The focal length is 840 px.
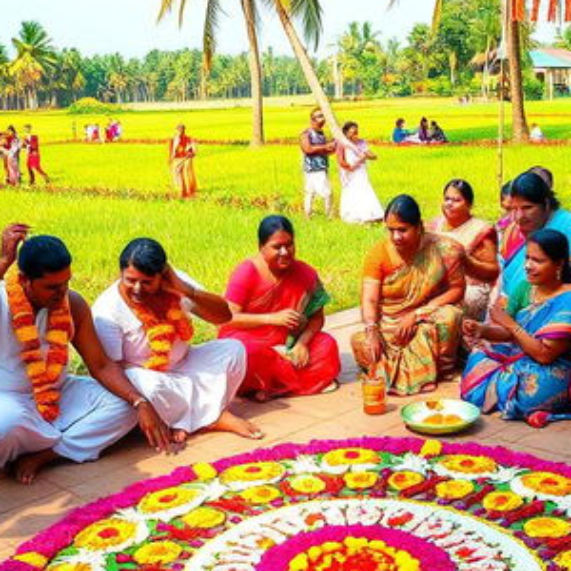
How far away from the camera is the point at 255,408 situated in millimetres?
5415

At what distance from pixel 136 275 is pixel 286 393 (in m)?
1.52

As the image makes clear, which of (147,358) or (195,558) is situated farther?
(147,358)

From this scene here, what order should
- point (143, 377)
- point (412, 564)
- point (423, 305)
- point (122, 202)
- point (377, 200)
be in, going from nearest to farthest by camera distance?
point (412, 564), point (143, 377), point (423, 305), point (377, 200), point (122, 202)

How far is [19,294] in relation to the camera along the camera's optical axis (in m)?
4.38

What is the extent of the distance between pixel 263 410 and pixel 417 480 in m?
1.54

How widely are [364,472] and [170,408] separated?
50.4 inches

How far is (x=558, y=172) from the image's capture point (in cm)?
1744

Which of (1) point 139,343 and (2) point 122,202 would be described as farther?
(2) point 122,202

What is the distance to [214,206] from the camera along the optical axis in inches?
581

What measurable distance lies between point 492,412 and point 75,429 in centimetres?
245

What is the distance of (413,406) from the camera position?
4.85 m

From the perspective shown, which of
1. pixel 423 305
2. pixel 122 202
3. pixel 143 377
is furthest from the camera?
pixel 122 202

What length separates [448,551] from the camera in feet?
11.1

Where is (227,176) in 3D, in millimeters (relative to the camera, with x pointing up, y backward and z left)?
(2602, -20157, 1394)

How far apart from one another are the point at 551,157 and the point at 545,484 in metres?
17.7

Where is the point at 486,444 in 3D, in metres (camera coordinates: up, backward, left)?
(-0.88, -4.56, -1.10)

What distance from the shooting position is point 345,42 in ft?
264

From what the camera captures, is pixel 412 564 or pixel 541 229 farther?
pixel 541 229

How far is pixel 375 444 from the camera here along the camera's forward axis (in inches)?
179

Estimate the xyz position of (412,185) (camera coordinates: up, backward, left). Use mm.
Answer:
(1868, -15877, -2385)

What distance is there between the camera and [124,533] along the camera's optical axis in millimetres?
3651

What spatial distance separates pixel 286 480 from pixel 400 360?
64.0 inches
